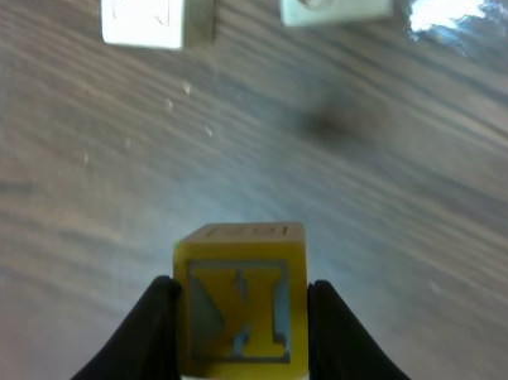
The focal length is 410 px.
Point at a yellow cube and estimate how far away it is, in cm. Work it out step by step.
Position in the image: (240, 297)
Edge pixels: (178, 303), (305, 300)
Span in the image = √((305 - 178)² + (303 - 300)²) = 127 px
Actual span ≈ 2.6 cm
Distance = focal length · actual span / span in the image = 410 · 2.6 / 127 = 8.4 cm
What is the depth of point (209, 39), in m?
0.15
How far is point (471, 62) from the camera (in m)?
0.14
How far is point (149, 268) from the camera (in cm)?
19.7
